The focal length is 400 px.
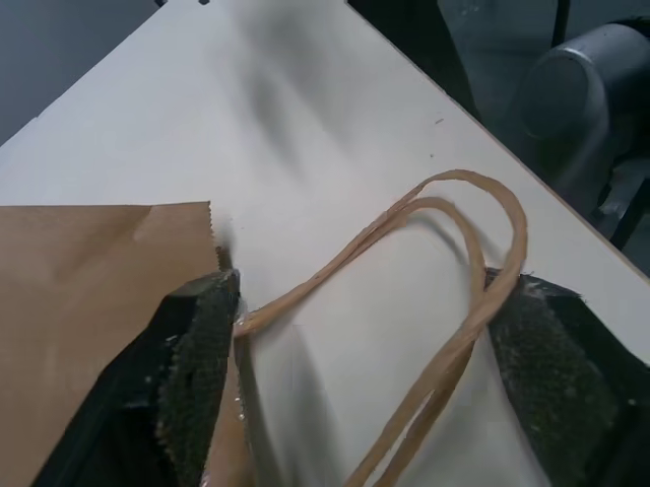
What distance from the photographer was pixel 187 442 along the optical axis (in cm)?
6.7

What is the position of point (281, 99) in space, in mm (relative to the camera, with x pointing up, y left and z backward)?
(79, 23, -216)

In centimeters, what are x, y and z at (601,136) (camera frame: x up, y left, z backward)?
(7.6, -19.1, -27.2)

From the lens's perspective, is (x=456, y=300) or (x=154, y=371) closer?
(x=154, y=371)

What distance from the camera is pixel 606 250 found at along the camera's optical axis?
10.1 centimetres

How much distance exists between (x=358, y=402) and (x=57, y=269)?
0.388 feet

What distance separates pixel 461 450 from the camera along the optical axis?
0.291 feet

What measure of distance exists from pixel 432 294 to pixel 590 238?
4.3cm

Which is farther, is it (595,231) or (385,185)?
(385,185)

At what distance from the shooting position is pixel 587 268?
99mm

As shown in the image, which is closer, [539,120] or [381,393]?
[381,393]

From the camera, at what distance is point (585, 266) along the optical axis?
0.100m

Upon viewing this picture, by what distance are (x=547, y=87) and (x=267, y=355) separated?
292 millimetres

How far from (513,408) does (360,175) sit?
9.6cm

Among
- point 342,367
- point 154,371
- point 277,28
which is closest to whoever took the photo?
point 154,371

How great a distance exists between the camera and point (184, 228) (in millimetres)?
158

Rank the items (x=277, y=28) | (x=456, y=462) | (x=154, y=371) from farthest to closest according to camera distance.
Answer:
(x=277, y=28), (x=456, y=462), (x=154, y=371)

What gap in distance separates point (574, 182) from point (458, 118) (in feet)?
0.687

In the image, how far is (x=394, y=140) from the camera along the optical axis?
15.3 cm

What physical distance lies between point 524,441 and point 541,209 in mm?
61

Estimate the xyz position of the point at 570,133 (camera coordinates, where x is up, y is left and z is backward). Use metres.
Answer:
(0.081, -0.176, -0.283)

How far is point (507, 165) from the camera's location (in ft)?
0.400

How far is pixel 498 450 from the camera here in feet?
0.283
